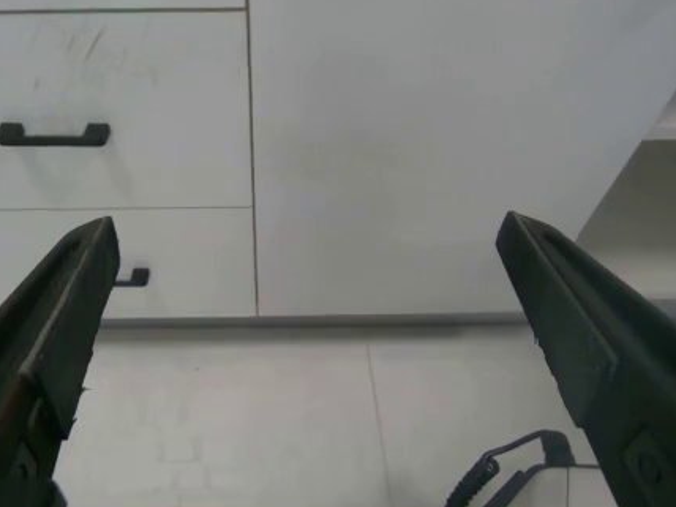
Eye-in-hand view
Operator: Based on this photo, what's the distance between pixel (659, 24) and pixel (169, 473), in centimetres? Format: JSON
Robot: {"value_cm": 73.0}
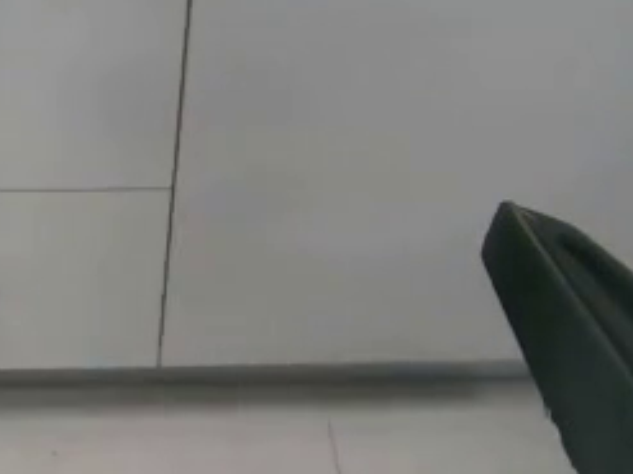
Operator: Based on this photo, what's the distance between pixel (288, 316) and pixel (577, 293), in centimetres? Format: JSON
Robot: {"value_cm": 58.8}
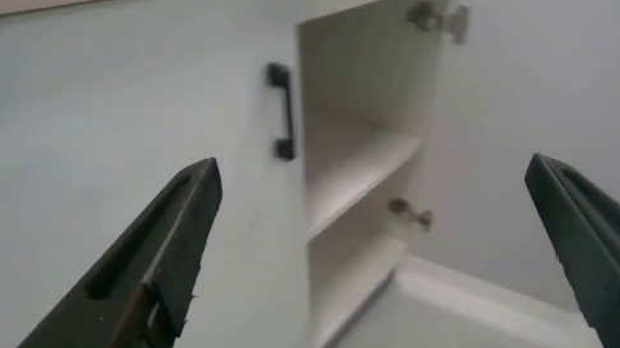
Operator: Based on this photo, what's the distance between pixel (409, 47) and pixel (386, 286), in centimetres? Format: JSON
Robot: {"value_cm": 57.6}
